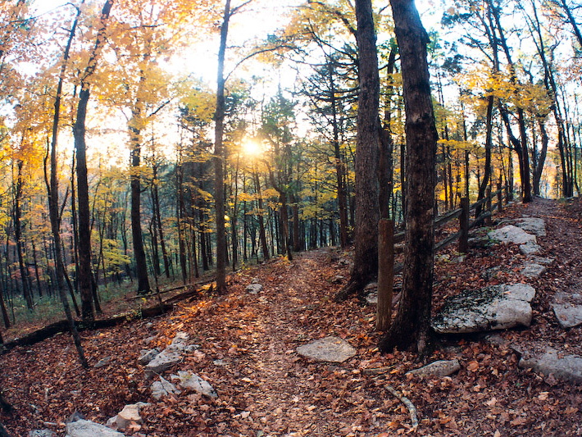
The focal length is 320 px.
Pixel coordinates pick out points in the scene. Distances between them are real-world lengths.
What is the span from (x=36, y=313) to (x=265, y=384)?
20.6 meters

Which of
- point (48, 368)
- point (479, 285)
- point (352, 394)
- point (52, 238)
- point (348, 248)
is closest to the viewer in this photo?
point (352, 394)

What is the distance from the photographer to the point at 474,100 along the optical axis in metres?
11.3

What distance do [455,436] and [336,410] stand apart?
138cm

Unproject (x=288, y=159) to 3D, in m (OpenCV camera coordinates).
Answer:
(-0.14, -3.98, 21.30)

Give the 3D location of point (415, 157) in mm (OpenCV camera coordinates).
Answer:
(1746, -853, 4438)

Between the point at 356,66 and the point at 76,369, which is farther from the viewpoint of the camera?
the point at 356,66

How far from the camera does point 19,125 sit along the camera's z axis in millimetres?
7023

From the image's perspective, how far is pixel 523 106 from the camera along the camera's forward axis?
1127 centimetres

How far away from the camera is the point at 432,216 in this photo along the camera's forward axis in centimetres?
452

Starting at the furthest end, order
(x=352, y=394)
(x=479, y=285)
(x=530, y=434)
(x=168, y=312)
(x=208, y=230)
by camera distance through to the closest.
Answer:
(x=208, y=230) → (x=168, y=312) → (x=479, y=285) → (x=352, y=394) → (x=530, y=434)

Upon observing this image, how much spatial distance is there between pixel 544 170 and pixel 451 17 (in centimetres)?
3670

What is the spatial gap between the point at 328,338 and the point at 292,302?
3.04 m

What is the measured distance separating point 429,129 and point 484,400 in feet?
11.0

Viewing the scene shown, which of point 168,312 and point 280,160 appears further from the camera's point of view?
point 280,160

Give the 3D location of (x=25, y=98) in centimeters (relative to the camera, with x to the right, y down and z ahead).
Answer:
(-580, -261, 688)

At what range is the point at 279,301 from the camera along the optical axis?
930 cm

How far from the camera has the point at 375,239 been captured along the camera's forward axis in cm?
750

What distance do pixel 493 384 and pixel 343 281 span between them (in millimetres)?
5914

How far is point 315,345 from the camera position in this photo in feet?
19.1

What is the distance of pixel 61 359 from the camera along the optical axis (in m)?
7.34

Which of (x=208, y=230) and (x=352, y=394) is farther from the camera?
(x=208, y=230)

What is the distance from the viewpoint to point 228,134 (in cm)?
1627
